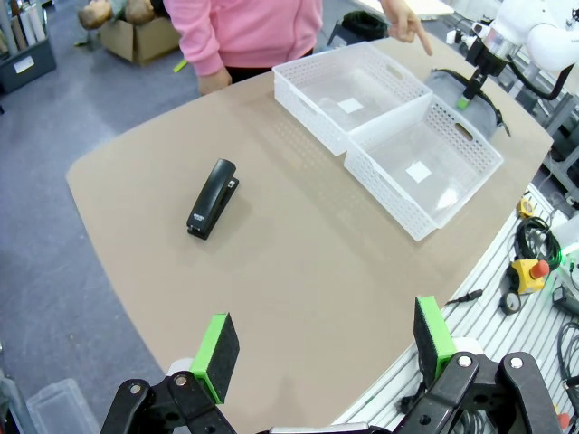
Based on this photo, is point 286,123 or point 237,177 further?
point 286,123

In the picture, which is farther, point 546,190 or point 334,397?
point 546,190

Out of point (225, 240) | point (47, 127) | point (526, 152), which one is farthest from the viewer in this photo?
point (47, 127)

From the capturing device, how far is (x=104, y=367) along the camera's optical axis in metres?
1.10

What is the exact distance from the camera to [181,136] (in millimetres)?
571

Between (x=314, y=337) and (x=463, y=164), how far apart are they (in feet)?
1.64

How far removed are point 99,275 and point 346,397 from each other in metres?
1.29

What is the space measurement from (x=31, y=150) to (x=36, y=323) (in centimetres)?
111.5

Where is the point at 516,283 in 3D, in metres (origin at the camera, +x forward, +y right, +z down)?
(0.663, 0.553, 0.150)

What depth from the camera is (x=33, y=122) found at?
5.478ft

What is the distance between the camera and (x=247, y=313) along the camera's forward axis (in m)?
0.44

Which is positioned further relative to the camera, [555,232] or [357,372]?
[555,232]

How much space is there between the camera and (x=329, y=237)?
0.51 m

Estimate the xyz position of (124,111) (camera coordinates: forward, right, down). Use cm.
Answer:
(179.2, -103.8, -69.1)

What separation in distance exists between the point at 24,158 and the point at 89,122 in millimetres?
487

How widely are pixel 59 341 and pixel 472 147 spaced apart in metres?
1.62

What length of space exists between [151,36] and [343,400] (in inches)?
91.39

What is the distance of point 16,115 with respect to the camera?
5.518ft

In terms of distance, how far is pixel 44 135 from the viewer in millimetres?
1632

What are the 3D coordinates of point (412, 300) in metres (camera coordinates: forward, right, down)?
(0.481, 0.192, 0.123)

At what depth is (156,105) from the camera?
6.041 feet

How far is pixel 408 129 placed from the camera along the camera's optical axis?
669 mm

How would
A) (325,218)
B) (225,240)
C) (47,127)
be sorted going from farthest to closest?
(47,127) > (325,218) > (225,240)
